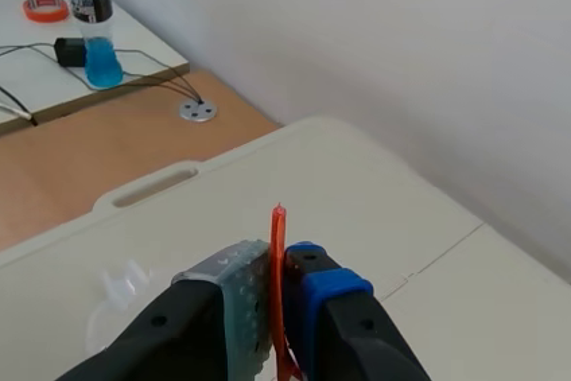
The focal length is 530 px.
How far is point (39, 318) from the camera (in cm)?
47.1
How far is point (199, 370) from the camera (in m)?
0.09
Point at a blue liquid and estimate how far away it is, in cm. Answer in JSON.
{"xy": [104, 73], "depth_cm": 104.2}
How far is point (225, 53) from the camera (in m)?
1.07
